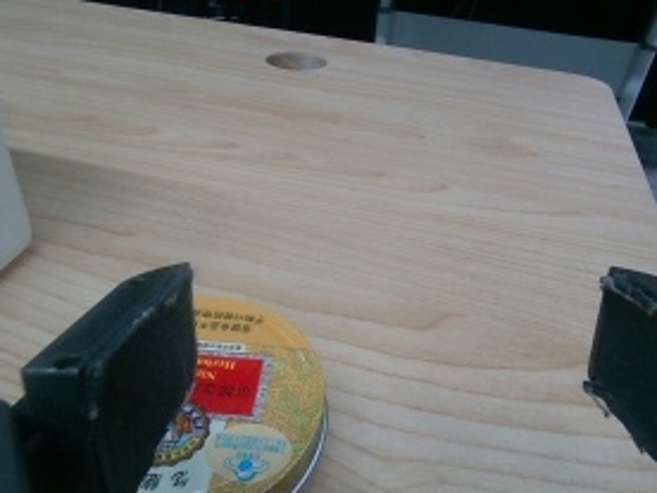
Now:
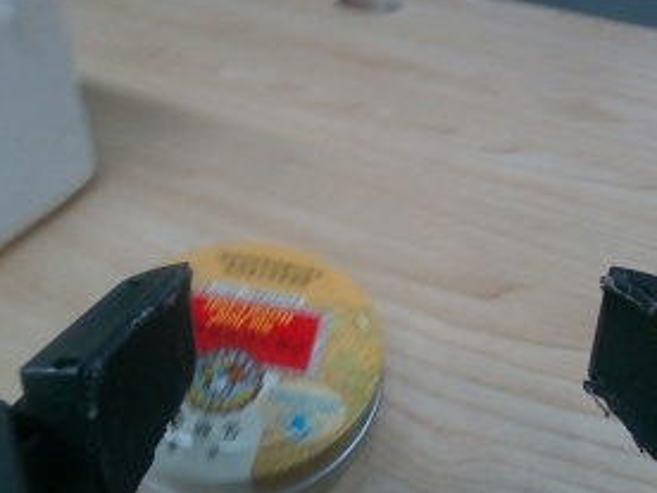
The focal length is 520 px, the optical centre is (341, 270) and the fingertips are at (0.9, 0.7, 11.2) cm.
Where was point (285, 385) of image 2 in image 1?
[231, 430]
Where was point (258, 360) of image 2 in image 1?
[203, 409]
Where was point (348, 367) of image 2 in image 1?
[292, 407]
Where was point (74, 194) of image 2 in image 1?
[10, 265]
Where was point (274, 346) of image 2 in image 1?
[219, 393]
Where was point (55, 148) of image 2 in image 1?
out of view
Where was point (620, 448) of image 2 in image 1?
[558, 457]
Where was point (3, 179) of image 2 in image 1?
out of view
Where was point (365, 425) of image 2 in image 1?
[312, 461]
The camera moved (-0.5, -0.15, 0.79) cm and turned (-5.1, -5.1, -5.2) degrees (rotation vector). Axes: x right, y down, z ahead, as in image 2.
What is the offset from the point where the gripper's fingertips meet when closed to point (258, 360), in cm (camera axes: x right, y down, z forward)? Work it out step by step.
Match in image 1: (203, 409)
Lens distortion: small, but the shift is too small to rely on once the turn is undone
Depth ≈ 12.0 cm
Right of the camera = (x - centre x) * depth / focal length = (258 - 341) * 12.0 / 520 = -1.9 cm
Down from the camera = (y - centre y) * depth / focal length = (360 - 270) * 12.0 / 520 = 2.1 cm
From the fingertips = (right, down, depth) - fingertips = (-1.9, 2.1, 12.0) - (0.9, 0.7, 11.2) = (-2.8, 1.4, 0.8) cm
Would closing now pinch that exact spot? maybe
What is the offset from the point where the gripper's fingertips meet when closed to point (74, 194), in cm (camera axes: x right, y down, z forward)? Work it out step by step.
Match in image 1: (10, 265)
Lens distortion: small
Corrected for the turn = (10, 265) rotated by (5.1, 5.1, 5.2) degrees = (73, 193)
Parallax in x = 73 - 74 = -1 px, too small to triangulate
Depth ≈ 19.7 cm
Right of the camera = (x - centre x) * depth / focal length = (74 - 341) * 19.7 / 520 = -10.1 cm
Down from the camera = (y - centre y) * depth / focal length = (194 - 270) * 19.7 / 520 = -2.9 cm
From the fingertips = (right, down, depth) - fingertips = (-10.1, -2.9, 19.7) - (0.9, 0.7, 11.2) = (-11.0, -3.6, 8.5) cm
Would closing now pinch that exact spot? no
